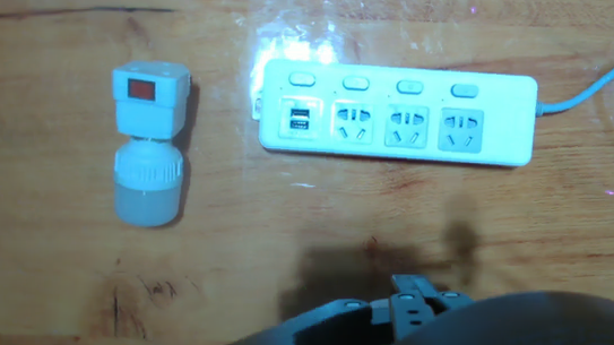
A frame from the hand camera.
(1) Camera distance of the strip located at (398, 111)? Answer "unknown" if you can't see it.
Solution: 38.6 cm
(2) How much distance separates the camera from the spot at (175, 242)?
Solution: 43.2 cm
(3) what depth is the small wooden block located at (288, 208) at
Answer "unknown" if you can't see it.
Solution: unknown
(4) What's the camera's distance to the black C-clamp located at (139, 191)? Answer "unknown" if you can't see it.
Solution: unknown
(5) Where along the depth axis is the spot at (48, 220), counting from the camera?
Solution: 43.4 cm
